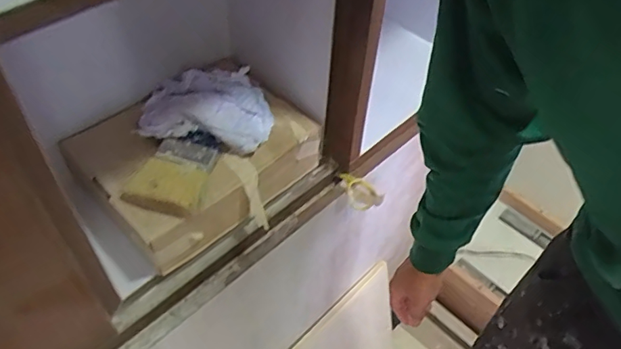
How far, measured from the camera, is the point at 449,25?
1.389ft

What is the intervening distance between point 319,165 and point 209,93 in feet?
0.613

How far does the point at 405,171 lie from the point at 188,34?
17.05 inches

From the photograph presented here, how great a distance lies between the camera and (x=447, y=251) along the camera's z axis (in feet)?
2.066

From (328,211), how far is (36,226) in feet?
1.307

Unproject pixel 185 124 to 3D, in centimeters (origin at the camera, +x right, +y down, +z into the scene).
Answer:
(-15.2, -6.1, 60.0)

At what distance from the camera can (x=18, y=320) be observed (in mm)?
422

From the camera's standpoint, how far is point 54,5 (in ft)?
1.045

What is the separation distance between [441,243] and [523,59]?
0.323 meters

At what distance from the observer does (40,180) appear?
38.0 cm

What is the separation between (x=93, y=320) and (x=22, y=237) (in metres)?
0.157

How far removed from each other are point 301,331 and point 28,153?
27.44 inches

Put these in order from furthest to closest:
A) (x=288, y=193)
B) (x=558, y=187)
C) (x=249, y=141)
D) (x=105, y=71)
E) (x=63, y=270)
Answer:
(x=558, y=187)
(x=288, y=193)
(x=249, y=141)
(x=105, y=71)
(x=63, y=270)

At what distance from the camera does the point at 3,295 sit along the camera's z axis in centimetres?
39.3

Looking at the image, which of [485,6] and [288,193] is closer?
[485,6]

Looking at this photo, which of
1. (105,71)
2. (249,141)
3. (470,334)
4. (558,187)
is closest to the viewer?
(105,71)

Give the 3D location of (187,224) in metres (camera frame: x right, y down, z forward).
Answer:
(-0.138, 0.057, 0.559)

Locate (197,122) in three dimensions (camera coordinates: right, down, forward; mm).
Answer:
(-136, -63, 597)

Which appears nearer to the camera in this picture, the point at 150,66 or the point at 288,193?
the point at 150,66

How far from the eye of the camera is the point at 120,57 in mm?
548

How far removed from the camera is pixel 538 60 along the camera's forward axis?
1.090ft

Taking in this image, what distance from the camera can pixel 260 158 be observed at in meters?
0.615
